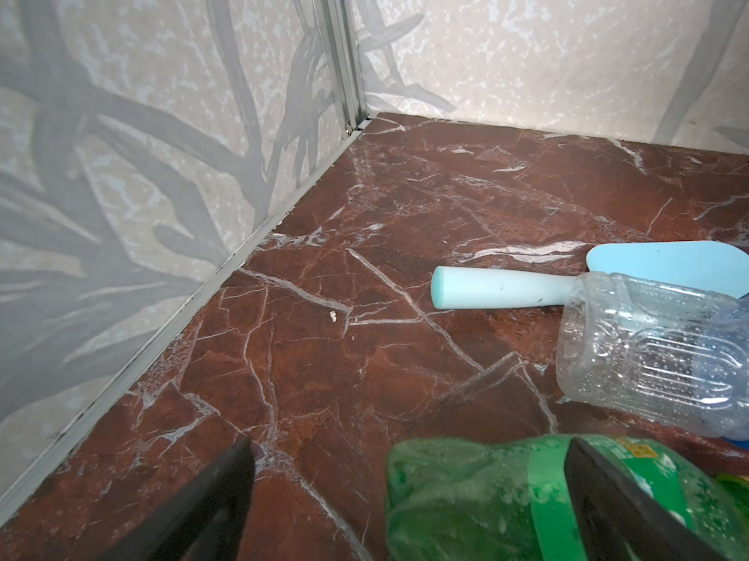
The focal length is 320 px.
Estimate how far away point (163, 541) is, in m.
0.061
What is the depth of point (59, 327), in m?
0.219
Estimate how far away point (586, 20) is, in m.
0.318
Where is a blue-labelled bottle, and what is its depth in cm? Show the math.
Position in the image: (745, 370)
Endpoints: (703, 435), (730, 297)
Span in pixels = sqrt((730 - 703)^2 + (435 - 297)^2) = 141 px
Real span: about 5.9 cm
Depth = focal length * real span / span in pixels = 320 * 5.9 / 141 = 13.4 cm
